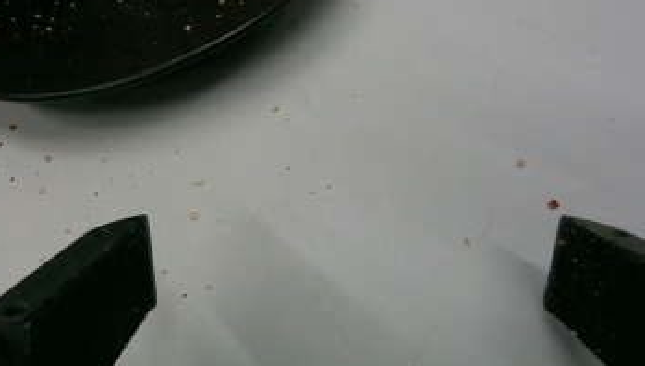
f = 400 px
> From where this photo was taken, how far away is the plate at pixel (104, 26)? Roughly is fine.
19cm.
> Would pixel (631, 26) be more than 6cm from the camera in this shot?
Yes.
> Need depth of pixel (158, 126) from the camera. Roughly is fine.
16cm.
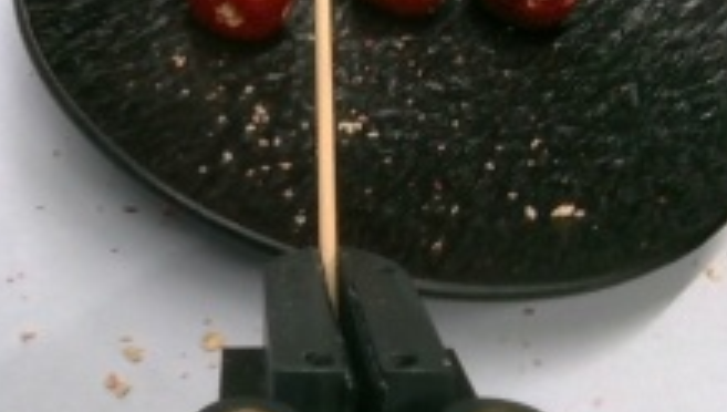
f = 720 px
> From where this photo was taken, how far away is the plate at pixel (582, 151)? Roughly is fine.
20cm.
> Would pixel (180, 101) be more than 7cm from the camera in this shot?
Yes.
> Need depth of pixel (227, 214) from the camera. Roughly is fine.
14cm.
